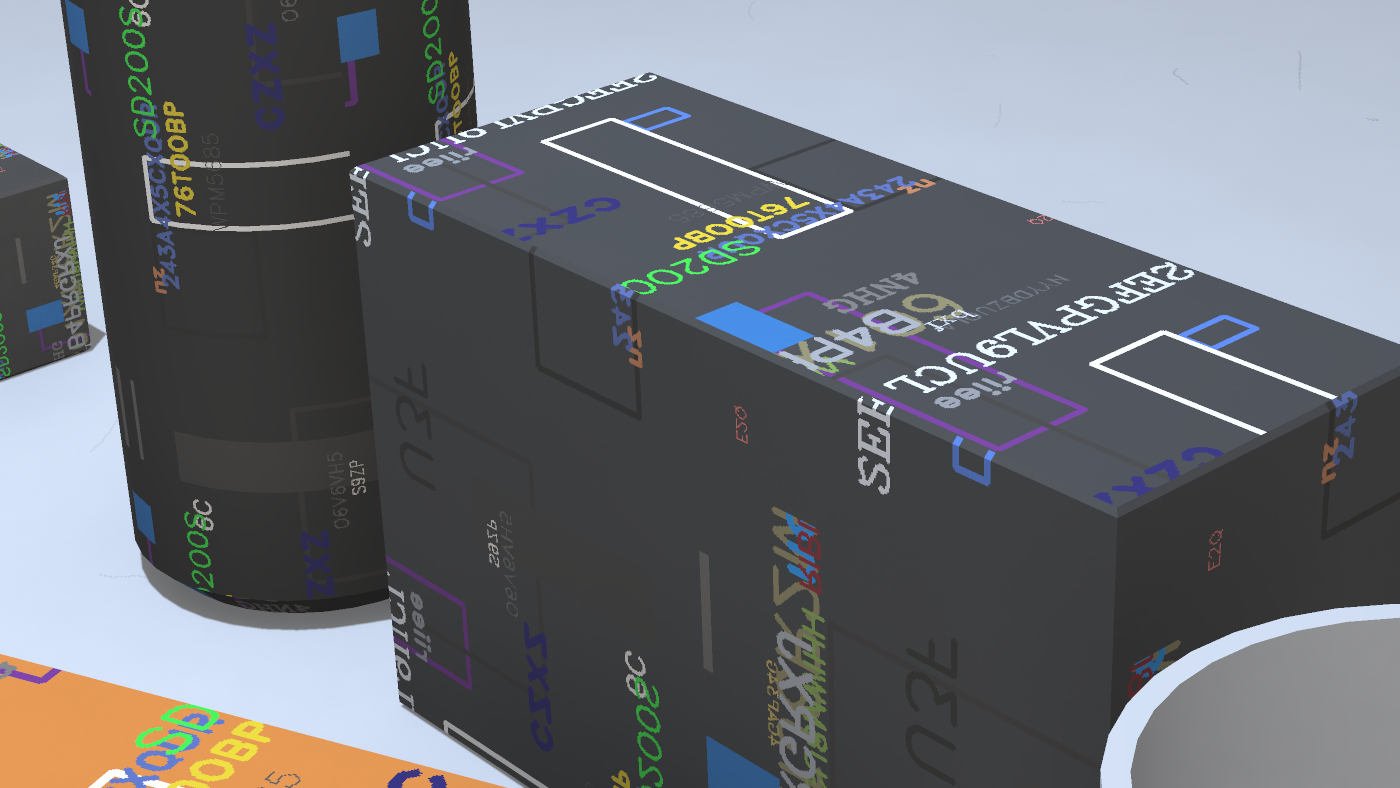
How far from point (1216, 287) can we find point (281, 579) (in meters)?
0.185

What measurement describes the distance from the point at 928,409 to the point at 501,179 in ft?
0.324

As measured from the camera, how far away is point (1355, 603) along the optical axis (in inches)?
14.23

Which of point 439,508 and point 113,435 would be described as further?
point 113,435

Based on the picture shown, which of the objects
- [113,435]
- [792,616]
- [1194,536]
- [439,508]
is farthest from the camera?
[113,435]

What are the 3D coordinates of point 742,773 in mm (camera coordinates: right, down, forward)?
(6, 53, 396)

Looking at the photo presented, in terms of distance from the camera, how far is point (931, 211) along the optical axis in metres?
0.402

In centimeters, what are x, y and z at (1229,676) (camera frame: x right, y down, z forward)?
(5.7, 3.1, 30.6)

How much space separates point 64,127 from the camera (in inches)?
28.36

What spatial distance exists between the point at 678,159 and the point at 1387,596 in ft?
0.410

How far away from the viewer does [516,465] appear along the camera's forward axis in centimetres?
41.6

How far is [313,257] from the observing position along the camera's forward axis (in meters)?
0.461

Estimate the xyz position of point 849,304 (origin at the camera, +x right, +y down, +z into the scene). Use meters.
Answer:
(0.020, -0.012, 0.374)

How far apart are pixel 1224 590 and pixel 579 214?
115mm

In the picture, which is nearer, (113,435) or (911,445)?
(911,445)

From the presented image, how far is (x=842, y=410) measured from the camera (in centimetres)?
35.3

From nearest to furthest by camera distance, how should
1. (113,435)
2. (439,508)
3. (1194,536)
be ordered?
(1194,536)
(439,508)
(113,435)

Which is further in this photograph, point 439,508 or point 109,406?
point 109,406

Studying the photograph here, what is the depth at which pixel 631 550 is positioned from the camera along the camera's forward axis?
0.400 metres

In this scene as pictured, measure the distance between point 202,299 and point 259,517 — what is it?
0.134ft

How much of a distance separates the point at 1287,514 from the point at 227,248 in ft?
0.629

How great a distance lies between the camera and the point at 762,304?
37.5cm

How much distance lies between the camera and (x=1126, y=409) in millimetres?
344
